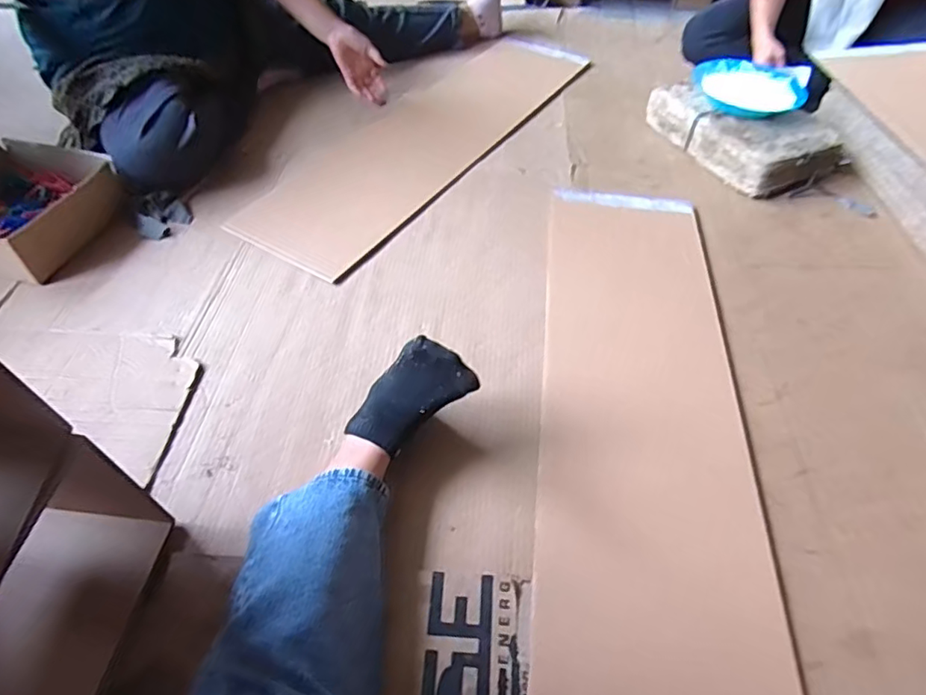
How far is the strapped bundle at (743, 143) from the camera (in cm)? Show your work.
Edge pixels: (646, 117), (839, 166)
Actual size ≈ 41.0 cm
Size in pixels = √((839 − 646)² + (166 − 117)²) = 199 px
Focal length ≈ 550 px
Depth = focal length × actual size / size in pixels = 550 × 41.0 / 199 = 113.3 cm
